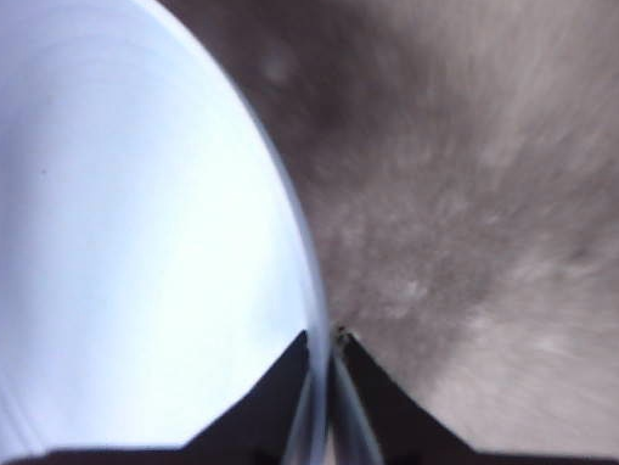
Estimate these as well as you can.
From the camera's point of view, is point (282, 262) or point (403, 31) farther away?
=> Point (403, 31)
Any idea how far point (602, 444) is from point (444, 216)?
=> About 9.4 cm
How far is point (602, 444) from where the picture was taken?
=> About 18.2 cm
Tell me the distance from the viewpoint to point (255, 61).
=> About 20.5 cm
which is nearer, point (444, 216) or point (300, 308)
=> Point (300, 308)
